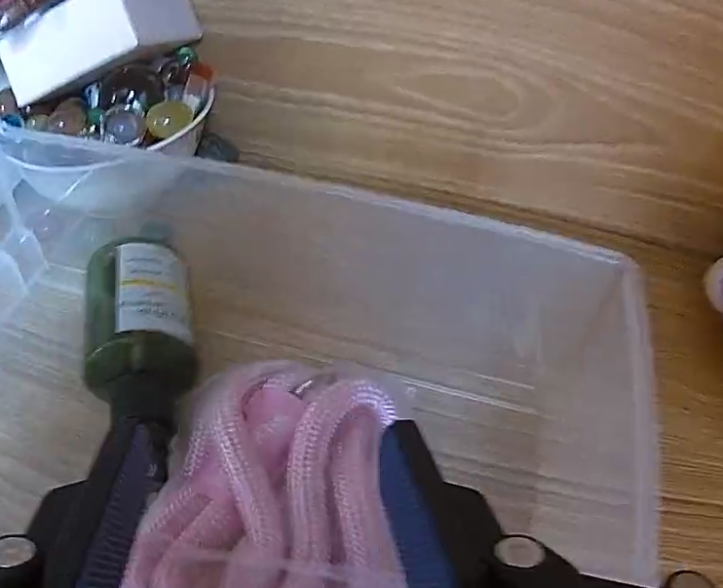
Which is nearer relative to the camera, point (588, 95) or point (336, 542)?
point (336, 542)

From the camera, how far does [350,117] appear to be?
30.4 cm

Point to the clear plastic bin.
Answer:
(642, 345)

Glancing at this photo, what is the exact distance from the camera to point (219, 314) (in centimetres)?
24.6

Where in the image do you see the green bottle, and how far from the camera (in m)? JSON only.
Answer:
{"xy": [140, 316], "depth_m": 0.187}

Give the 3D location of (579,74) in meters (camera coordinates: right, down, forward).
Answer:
(0.108, -0.103, 0.263)

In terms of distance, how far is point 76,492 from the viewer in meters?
0.084

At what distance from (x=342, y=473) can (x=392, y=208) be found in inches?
3.29

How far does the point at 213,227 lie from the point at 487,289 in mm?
102

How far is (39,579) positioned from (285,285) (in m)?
0.172

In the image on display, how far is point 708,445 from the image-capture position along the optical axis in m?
0.227

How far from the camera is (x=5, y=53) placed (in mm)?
223

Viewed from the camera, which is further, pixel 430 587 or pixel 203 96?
pixel 203 96

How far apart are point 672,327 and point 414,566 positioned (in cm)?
23.7

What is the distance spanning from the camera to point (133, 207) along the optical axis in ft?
0.732

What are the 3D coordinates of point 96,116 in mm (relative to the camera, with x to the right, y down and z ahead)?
(-118, -82, 246)

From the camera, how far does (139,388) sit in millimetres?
182

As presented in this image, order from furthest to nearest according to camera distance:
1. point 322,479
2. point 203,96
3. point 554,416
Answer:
point 203,96 → point 554,416 → point 322,479

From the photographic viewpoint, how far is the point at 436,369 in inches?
9.38
